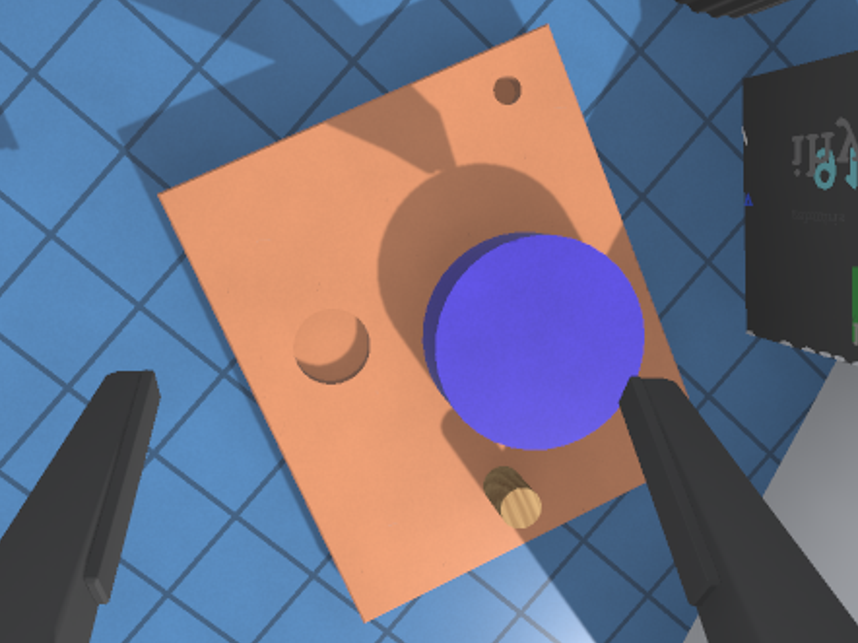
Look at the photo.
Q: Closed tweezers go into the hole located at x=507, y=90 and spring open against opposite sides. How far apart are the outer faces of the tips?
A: 0.7 cm
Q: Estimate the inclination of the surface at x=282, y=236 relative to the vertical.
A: 90°
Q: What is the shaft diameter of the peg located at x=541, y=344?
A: 4.8 cm
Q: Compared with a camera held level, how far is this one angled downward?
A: 73°
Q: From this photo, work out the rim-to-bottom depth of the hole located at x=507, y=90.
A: 0.4 cm
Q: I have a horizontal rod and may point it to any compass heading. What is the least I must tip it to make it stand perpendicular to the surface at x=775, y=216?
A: 0°
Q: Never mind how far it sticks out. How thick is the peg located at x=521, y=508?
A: 0.9 cm
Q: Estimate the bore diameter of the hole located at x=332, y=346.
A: 1.8 cm
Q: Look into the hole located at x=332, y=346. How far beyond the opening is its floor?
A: 0.3 cm
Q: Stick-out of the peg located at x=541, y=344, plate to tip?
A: 1.3 cm
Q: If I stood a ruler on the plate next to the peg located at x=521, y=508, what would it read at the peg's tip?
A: 1.3 cm
